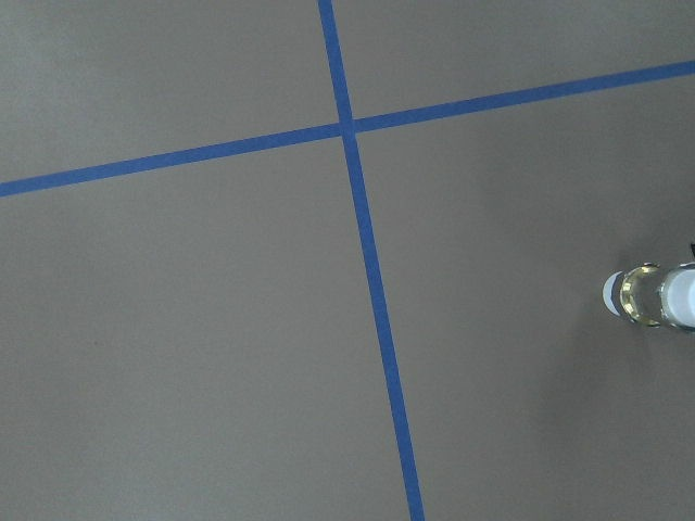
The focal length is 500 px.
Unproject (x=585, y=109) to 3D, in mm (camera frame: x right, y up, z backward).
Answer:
(174, 113, -368)

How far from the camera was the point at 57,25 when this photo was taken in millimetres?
368

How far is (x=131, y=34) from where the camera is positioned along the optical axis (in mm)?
368

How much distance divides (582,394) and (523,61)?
0.808 feet

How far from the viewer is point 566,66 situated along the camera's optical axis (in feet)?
1.21

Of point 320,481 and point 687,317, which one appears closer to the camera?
point 687,317

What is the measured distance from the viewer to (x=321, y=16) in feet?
1.21

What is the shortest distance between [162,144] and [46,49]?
0.11 meters

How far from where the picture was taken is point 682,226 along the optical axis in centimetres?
36.7

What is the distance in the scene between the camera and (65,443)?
0.36m

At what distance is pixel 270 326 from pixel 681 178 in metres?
0.32

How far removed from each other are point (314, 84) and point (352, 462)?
276 mm

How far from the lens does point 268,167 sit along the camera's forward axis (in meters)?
0.37

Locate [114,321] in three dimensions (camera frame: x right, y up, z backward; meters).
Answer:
(-0.168, -0.043, -0.364)

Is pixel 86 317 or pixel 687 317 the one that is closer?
pixel 687 317

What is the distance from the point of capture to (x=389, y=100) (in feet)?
1.21

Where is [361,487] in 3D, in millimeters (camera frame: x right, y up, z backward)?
(10, -162, -362)

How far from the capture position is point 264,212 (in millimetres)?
366

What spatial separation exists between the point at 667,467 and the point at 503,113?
28.3 cm

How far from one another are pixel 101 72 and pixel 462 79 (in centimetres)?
26.3
